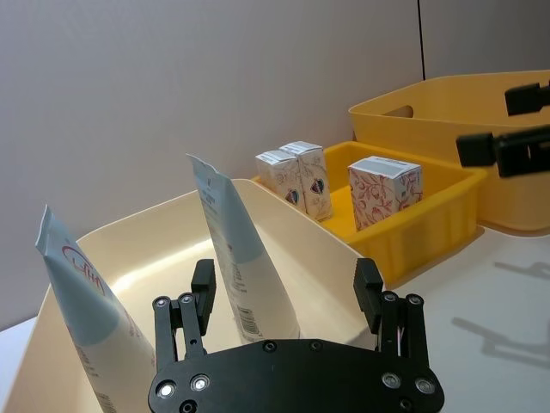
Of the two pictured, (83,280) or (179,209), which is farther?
(179,209)

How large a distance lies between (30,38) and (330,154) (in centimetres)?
39.6

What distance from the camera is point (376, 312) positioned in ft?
0.496

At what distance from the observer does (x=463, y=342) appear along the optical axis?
0.835 feet

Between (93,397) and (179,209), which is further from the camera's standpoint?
(179,209)

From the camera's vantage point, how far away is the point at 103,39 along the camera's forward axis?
38.5cm

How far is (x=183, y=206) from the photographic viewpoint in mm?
474

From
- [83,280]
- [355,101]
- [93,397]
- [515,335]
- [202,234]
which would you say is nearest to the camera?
[83,280]

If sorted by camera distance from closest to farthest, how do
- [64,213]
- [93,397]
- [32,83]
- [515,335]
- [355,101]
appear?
[515,335]
[93,397]
[32,83]
[64,213]
[355,101]

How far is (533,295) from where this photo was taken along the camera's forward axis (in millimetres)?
276

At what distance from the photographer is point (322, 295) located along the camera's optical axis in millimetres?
329

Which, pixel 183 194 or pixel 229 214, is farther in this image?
pixel 183 194

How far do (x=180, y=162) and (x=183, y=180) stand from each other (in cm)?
2.6

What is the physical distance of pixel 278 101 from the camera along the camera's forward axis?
48.7 cm

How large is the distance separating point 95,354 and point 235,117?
35.6cm

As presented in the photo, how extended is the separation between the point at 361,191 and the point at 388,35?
32.3 cm

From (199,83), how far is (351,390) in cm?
41.8

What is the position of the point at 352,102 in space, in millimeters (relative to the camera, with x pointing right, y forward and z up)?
(125, 535, 167)

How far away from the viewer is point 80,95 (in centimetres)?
39.3

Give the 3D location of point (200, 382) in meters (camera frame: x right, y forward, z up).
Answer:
(-0.024, 0.111, -0.058)

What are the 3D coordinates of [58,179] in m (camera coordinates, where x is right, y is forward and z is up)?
(-0.264, 0.410, 0.035)

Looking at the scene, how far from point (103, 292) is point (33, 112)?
0.959 feet

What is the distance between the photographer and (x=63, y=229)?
215 mm
